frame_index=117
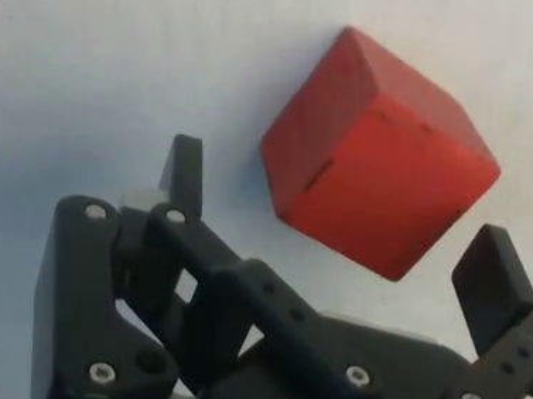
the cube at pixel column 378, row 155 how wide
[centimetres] Edge to edge, the cube at pixel column 378, row 155 spans 7 centimeters.
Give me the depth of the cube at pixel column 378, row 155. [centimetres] Judging by eye, the cube at pixel column 378, row 155 is 24 centimeters from the camera.
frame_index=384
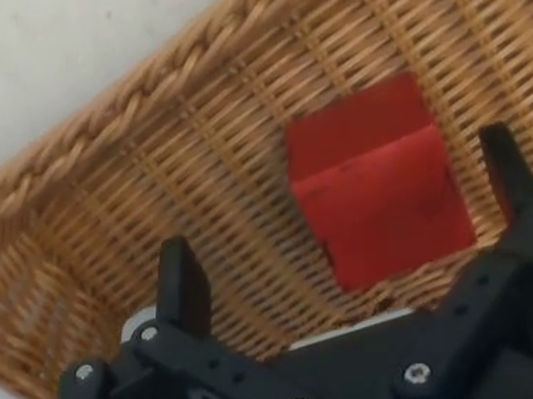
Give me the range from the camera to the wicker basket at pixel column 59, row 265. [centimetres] In this image, the depth of the wicker basket at pixel column 59, row 265 is roughly 36 centimeters.
